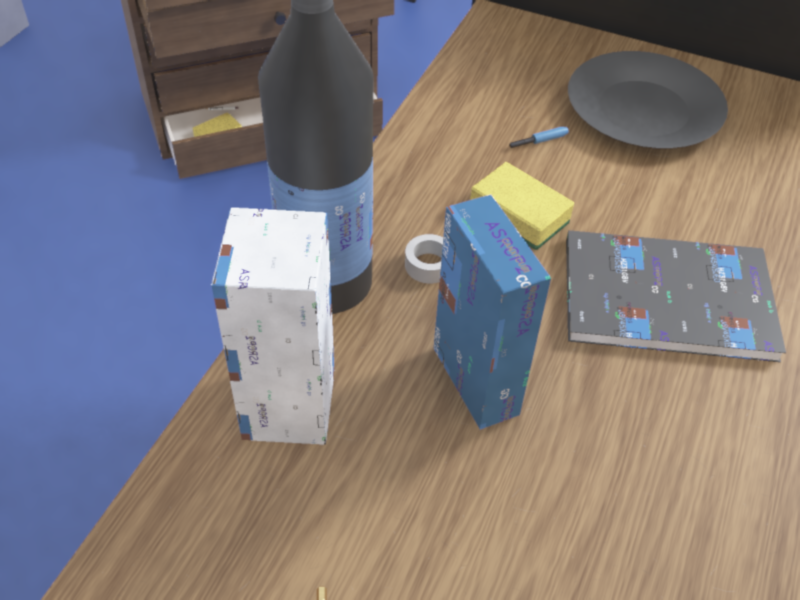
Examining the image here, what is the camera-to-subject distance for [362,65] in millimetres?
681

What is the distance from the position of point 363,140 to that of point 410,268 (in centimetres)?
18.7

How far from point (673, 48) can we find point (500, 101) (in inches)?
10.28

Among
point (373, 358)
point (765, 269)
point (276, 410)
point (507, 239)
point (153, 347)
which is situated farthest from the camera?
point (153, 347)

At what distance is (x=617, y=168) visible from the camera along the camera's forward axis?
0.988 metres

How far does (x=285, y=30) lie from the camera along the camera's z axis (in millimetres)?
657

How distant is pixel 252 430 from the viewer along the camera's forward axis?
29.11 inches

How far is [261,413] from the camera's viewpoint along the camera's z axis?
0.720m

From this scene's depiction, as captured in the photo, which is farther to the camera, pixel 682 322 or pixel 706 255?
pixel 706 255

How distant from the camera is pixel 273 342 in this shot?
25.56 inches

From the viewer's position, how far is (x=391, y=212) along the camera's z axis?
3.063 feet

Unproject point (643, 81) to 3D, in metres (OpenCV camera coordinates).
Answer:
(0.291, -0.262, 1.087)

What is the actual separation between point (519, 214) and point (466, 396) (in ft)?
0.706

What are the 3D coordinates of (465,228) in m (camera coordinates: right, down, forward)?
(0.048, -0.053, 0.672)

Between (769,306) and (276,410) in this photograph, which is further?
(769,306)

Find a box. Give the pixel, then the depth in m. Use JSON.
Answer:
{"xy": [277, 323], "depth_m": 0.633}

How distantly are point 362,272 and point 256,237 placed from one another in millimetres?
202

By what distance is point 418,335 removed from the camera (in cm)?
82.9
